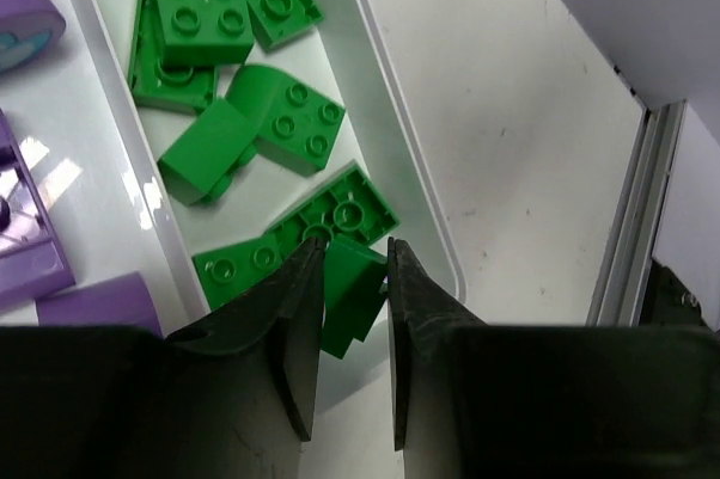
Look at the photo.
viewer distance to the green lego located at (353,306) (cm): 14.8
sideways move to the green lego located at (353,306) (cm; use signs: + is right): -0.1
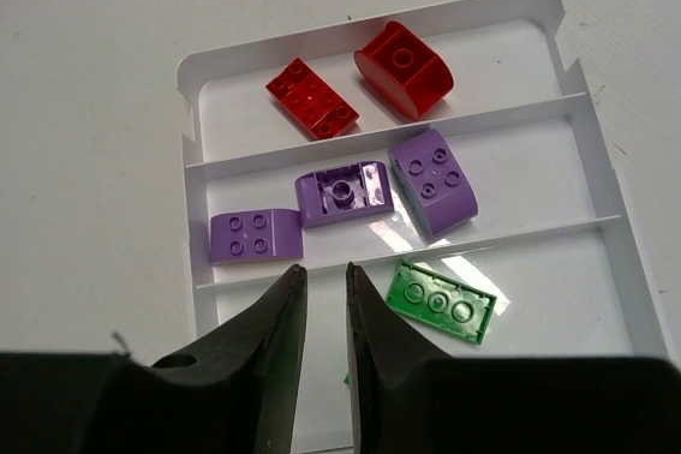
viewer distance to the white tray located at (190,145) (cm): 32.4
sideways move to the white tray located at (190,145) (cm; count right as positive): -10.2
